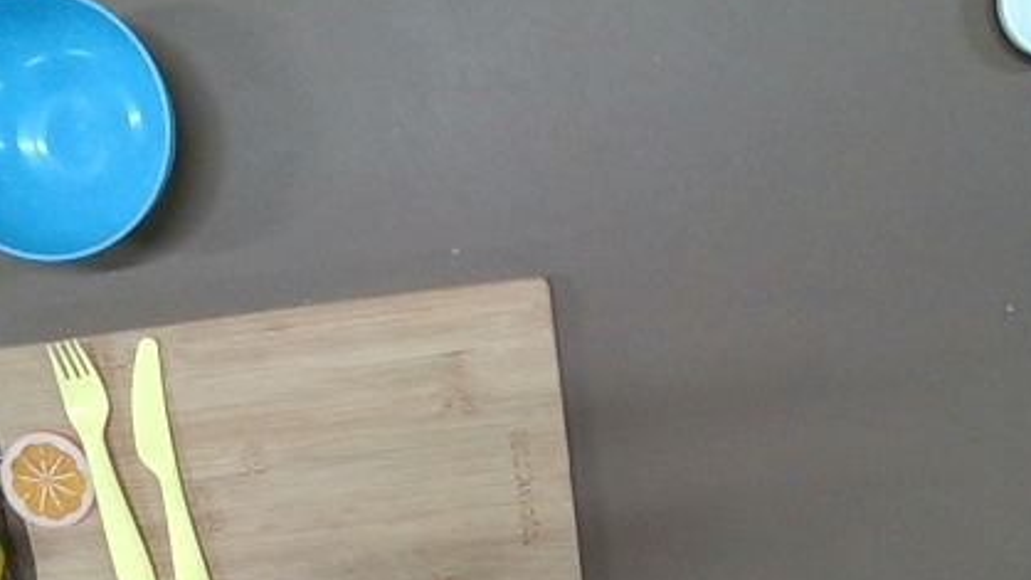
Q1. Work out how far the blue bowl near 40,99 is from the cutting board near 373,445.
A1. 10.3 inches or so.

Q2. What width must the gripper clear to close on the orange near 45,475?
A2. About 2.1 inches.

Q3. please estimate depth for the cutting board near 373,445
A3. Around 21.7 inches.

